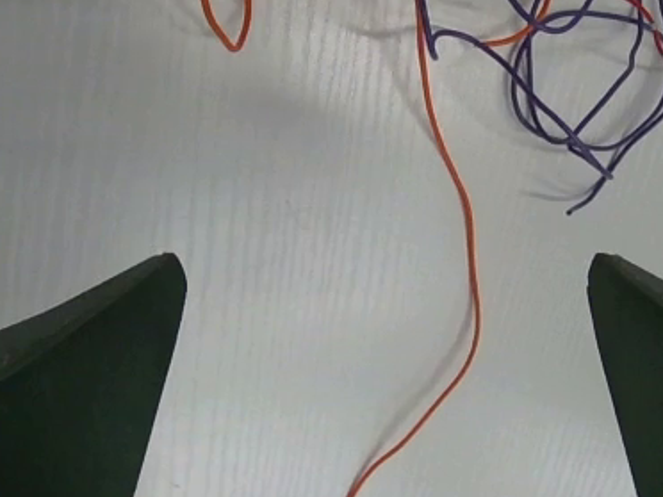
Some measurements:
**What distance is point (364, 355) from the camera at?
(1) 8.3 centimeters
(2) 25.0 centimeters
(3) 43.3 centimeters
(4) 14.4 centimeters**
(2) 25.0 centimeters

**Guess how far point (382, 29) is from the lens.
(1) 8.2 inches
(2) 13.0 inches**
(1) 8.2 inches

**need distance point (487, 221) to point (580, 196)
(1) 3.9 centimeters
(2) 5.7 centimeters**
(1) 3.9 centimeters

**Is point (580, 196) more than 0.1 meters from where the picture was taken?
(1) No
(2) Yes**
(2) Yes

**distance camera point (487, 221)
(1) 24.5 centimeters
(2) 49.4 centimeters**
(1) 24.5 centimeters

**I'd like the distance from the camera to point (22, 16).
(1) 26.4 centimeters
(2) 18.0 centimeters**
(2) 18.0 centimeters

